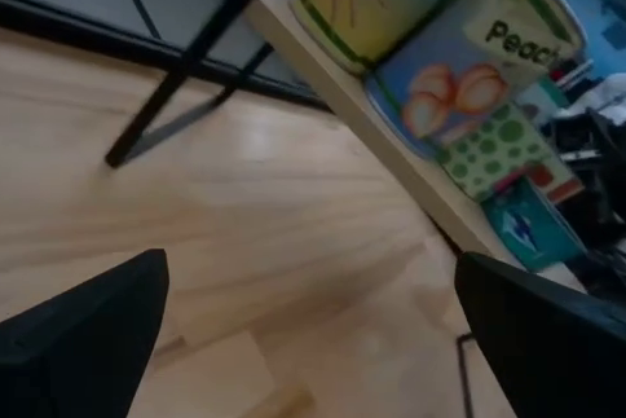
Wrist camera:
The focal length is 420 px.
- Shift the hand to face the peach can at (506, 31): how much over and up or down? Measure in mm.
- right 102 mm, up 63 mm
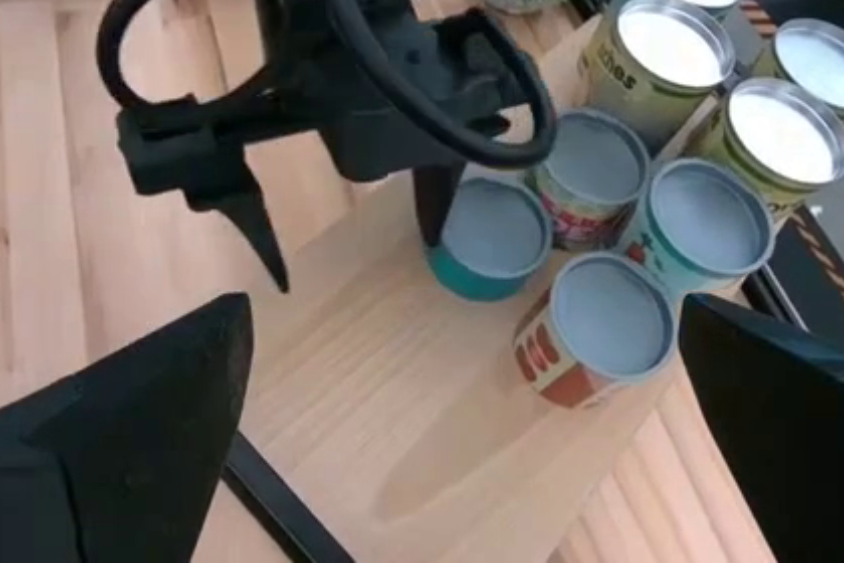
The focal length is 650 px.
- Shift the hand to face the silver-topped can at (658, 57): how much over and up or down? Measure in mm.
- right 120 mm, up 8 mm
